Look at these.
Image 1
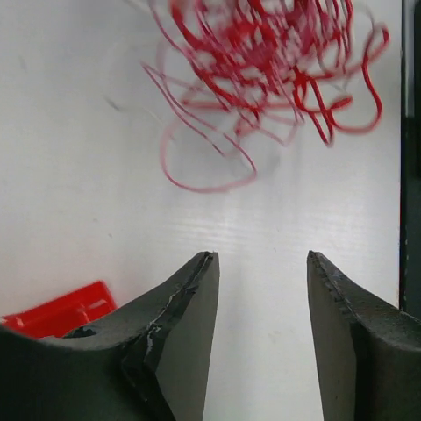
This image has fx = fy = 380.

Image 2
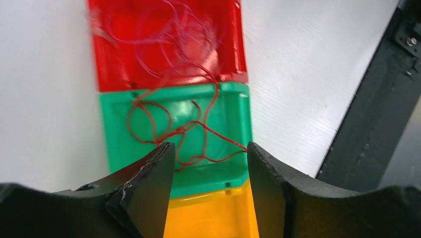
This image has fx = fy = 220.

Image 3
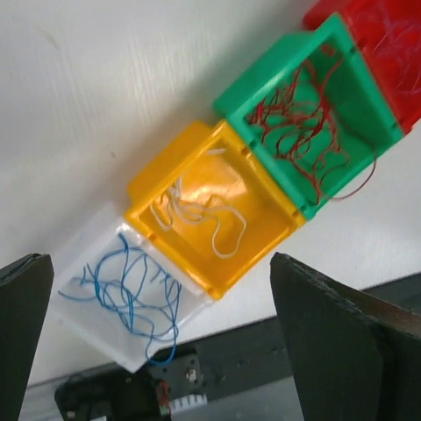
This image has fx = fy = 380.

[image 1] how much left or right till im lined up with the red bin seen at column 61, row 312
About 13.3 cm left, I think.

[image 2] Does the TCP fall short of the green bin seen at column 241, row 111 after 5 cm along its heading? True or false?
true

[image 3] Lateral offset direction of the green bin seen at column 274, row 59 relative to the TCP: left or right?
From what I can see, right.

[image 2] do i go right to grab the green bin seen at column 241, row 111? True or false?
true

